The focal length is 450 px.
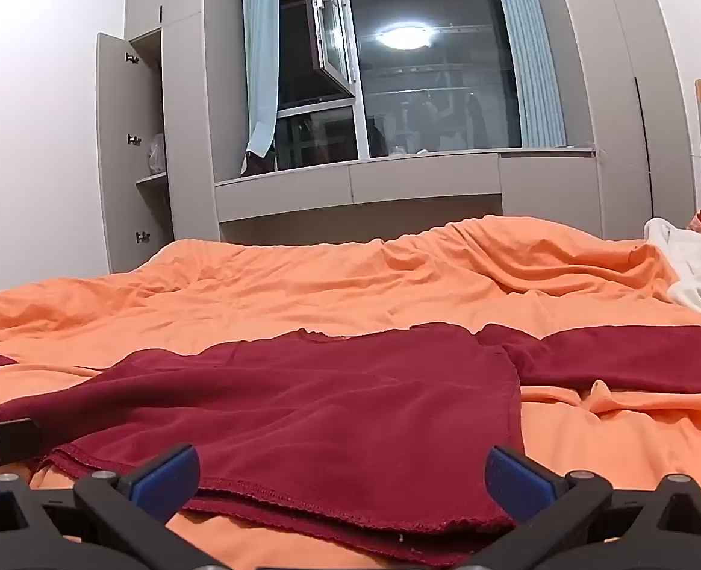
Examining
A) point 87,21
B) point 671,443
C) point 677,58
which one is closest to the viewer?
point 671,443

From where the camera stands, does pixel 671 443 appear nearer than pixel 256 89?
Yes

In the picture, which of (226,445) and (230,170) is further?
(230,170)

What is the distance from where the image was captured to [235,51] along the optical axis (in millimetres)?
2348

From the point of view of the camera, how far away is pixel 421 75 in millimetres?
2642

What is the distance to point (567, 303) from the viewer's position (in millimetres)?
667

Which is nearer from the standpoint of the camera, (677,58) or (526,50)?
(677,58)

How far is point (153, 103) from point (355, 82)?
122.9 centimetres

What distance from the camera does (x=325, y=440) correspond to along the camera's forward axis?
0.769 feet

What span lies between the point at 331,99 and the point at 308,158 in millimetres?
406

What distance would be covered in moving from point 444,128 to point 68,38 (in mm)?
2250

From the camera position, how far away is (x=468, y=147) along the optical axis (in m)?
2.673

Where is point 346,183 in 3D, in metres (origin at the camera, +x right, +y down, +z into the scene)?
(-0.017, -0.465, 2.013)

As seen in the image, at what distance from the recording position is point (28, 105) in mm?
1524

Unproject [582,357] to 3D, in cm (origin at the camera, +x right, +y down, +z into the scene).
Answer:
(26.4, 7.5, 45.6)

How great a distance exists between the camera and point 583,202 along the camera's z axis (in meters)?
1.792

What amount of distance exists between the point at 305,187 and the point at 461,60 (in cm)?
146.9

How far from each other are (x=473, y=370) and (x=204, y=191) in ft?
6.580

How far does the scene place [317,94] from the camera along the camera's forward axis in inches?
103.78

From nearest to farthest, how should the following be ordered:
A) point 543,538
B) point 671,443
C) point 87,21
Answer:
1. point 543,538
2. point 671,443
3. point 87,21

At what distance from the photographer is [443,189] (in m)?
1.927

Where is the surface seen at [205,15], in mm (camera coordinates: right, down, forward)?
(-770, -1502, 2042)

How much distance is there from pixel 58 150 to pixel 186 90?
734 mm
